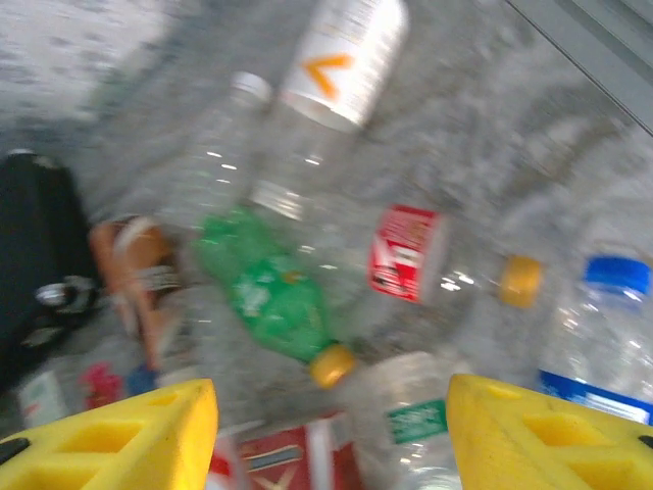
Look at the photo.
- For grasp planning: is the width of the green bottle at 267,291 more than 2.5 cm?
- Yes
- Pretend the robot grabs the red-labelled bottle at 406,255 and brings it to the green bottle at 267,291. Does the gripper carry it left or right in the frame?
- Left
